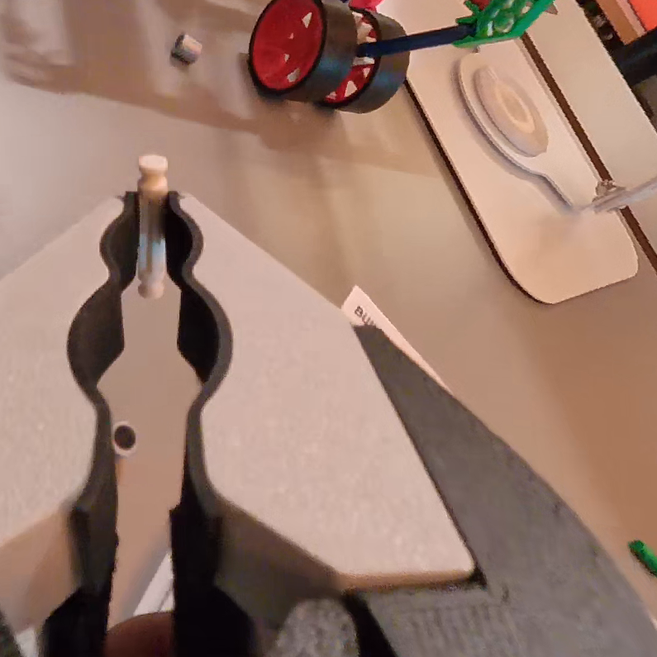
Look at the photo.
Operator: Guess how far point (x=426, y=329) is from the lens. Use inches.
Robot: 11.7 in
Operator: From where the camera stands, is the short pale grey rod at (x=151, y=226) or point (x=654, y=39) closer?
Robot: the short pale grey rod at (x=151, y=226)
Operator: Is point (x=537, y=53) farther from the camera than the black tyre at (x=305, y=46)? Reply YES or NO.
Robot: YES
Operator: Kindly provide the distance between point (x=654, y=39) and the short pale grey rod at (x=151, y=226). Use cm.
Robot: 157.6 cm
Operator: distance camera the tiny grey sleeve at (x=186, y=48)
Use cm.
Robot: 24.2 cm
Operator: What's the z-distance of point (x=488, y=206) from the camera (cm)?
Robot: 37.2 cm
